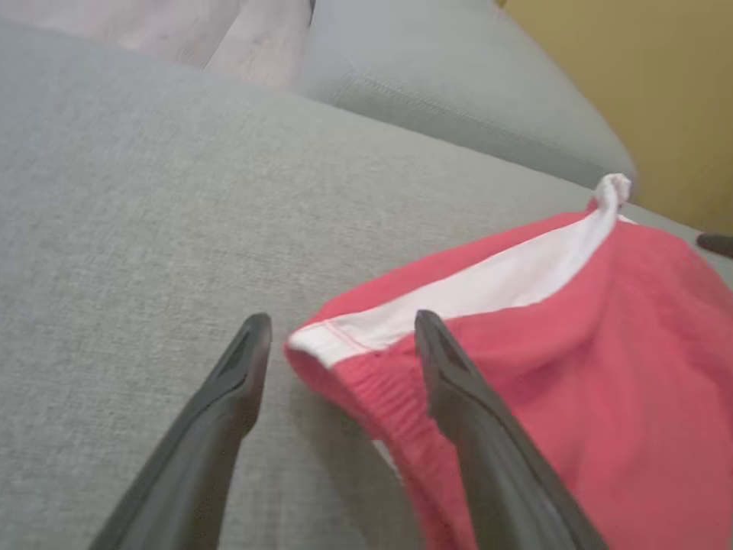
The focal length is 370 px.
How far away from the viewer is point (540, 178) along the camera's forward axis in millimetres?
352

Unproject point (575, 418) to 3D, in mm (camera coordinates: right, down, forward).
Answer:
(90, 62, 162)

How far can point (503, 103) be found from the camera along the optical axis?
0.570 meters

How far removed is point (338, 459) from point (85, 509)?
0.078 m

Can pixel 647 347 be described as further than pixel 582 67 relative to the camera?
No

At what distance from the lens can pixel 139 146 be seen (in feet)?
0.635

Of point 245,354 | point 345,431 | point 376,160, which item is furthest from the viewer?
point 376,160

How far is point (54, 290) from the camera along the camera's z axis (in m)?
0.128

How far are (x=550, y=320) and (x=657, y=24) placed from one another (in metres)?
0.896

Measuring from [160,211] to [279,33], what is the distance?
1.488 meters

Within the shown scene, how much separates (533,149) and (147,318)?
1.914 ft

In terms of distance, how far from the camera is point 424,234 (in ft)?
0.735

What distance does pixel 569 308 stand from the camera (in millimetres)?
195

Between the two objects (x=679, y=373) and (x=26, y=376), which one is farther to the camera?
(x=679, y=373)

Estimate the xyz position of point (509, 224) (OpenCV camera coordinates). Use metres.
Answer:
(0.099, -0.035, 0.267)

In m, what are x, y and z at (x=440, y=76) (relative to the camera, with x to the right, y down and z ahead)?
(0.103, -0.279, 0.542)

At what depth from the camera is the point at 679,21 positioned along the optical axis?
705 millimetres

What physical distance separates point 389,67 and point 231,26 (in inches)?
42.05

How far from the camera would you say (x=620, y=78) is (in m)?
0.794

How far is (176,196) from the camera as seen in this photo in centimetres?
17.8

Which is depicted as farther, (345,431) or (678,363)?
(678,363)

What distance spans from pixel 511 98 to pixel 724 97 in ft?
1.125

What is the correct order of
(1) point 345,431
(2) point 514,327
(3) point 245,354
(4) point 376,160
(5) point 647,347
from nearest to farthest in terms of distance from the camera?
(3) point 245,354
(1) point 345,431
(2) point 514,327
(5) point 647,347
(4) point 376,160
